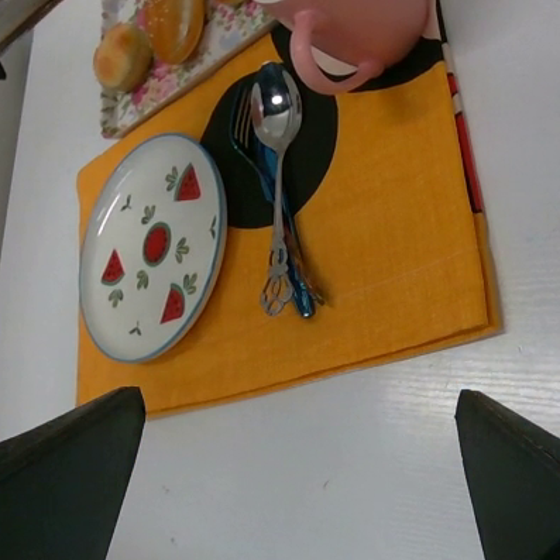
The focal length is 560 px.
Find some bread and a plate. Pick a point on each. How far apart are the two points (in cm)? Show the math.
Bread: at (123, 57), depth ≈ 53.3 cm
Plate: at (157, 230), depth ≈ 49.3 cm
Gap across the image ≈ 18.2 cm
Depth gap = 53.3 - 49.3 = 4.0 cm
Total distance = sqrt(gap across the image^2 + depth gap^2) = sqrt(18.2^2 + 4.0^2) = 18.6 cm
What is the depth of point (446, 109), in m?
0.33
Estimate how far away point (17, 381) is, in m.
0.64
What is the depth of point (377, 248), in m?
0.35
